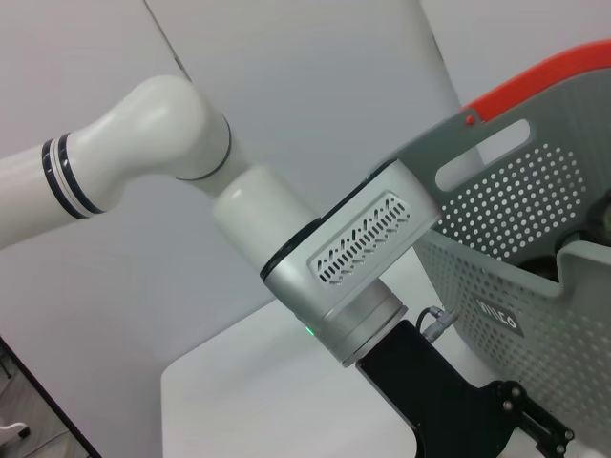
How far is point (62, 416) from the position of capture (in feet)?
2.702

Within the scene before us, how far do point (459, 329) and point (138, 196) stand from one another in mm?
453

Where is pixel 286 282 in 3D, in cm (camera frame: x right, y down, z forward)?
(-1.4, 3.0, 34.4)

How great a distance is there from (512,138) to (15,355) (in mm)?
744

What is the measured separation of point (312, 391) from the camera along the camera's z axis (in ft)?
2.007

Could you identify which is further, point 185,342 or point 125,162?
point 185,342

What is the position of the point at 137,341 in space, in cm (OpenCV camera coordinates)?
(-24.3, 15.3, 81.8)

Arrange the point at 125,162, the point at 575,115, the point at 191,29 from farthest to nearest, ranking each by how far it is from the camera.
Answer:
the point at 191,29, the point at 575,115, the point at 125,162

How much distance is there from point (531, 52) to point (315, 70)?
27.8cm

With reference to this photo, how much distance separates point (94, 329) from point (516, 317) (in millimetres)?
602

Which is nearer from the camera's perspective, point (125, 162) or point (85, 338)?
point (125, 162)

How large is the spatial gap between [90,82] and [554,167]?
1.783 ft

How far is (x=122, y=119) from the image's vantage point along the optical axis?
1.315ft

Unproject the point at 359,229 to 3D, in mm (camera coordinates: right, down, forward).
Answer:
(29, -2, 343)

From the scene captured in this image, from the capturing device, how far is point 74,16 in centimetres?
69.3

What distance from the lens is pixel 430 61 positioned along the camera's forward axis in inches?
33.35

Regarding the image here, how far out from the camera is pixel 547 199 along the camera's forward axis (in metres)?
0.591

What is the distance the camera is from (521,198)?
0.584m

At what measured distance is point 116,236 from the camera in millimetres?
771

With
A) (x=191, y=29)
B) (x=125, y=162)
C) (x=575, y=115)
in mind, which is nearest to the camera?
(x=125, y=162)

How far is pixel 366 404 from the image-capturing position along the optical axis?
553 millimetres

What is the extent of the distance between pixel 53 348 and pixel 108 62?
386 mm

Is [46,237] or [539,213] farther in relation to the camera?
[46,237]
